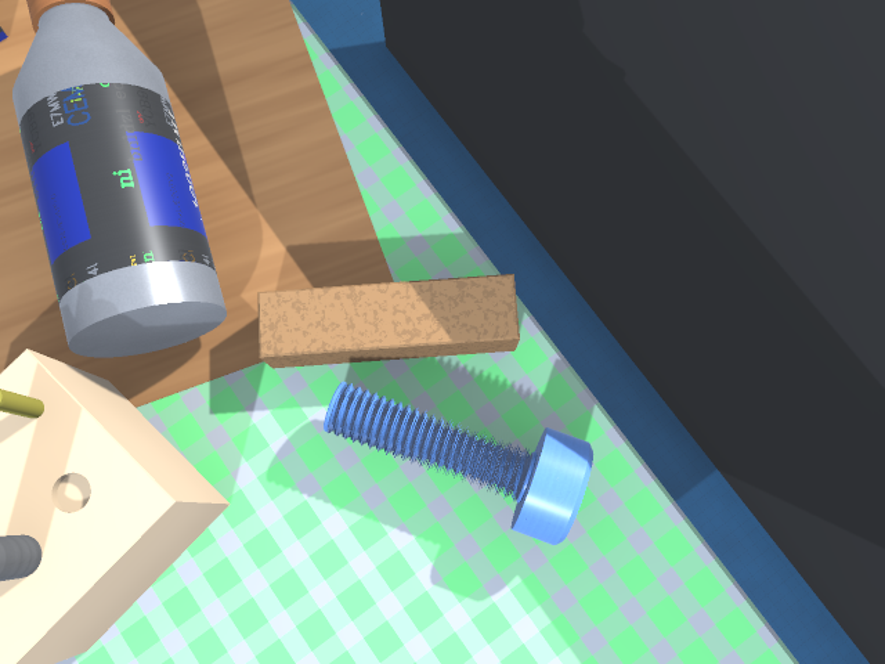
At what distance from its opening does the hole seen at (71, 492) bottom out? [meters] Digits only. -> 0.004
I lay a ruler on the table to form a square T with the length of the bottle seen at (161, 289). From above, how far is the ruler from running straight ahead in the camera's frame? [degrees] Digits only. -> 72
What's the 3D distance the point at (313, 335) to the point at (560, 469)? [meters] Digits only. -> 0.099
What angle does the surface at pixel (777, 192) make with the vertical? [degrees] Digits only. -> 0
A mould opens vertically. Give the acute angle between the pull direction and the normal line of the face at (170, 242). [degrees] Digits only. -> 45
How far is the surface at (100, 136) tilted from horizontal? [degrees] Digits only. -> 15
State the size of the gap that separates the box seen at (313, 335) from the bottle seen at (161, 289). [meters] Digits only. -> 0.012
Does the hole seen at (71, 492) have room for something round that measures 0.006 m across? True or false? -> True
